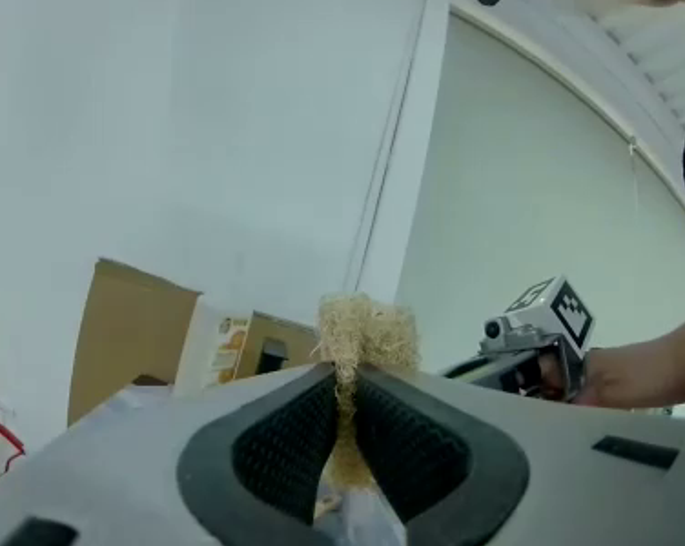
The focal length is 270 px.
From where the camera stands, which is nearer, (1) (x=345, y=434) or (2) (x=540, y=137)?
(1) (x=345, y=434)

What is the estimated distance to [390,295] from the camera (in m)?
0.659

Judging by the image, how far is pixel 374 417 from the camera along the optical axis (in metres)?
0.096

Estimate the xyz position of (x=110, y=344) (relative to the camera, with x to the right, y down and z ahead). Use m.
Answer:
(-0.527, 0.183, 0.525)

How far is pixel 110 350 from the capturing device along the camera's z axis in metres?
0.525

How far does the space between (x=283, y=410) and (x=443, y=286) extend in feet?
3.120

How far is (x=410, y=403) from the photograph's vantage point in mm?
78

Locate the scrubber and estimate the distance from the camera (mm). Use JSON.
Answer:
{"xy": [367, 335], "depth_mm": 127}

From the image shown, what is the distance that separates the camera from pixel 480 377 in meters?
0.199

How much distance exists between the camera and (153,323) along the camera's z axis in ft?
1.772

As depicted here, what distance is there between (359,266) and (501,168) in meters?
0.814

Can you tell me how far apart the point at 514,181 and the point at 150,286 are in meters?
1.306

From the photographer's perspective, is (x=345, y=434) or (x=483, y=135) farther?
(x=483, y=135)

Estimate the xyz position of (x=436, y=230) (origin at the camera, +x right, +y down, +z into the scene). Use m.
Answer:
(0.334, -0.147, 0.938)

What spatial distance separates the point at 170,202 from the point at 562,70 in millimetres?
1911

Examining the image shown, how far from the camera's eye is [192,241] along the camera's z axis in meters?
0.579

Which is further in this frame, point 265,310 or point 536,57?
point 536,57

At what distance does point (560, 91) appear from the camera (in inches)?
41.85
